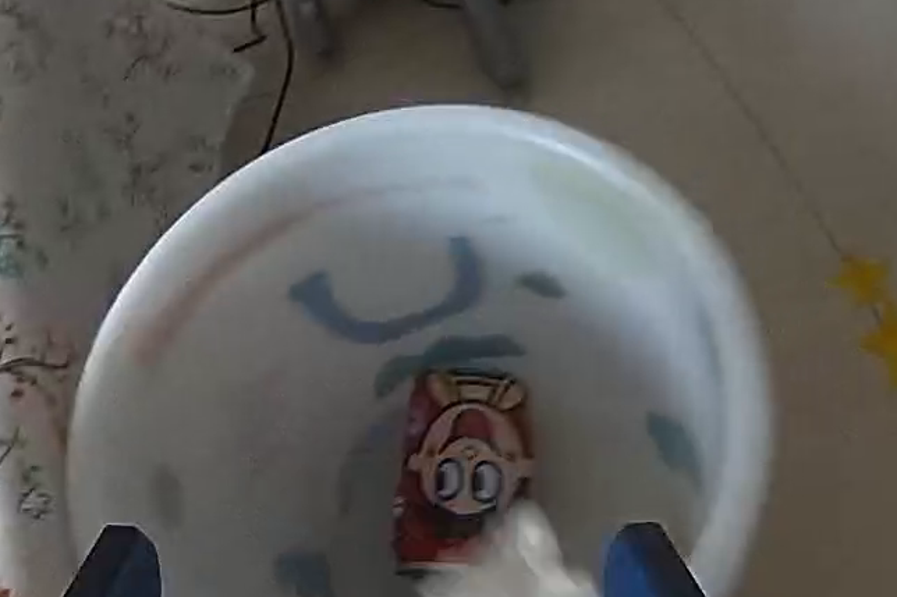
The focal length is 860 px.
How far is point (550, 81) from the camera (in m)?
0.64
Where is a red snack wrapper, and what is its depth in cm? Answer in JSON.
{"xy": [461, 455], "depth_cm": 34.2}
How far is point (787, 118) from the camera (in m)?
0.58
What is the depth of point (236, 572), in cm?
27.5
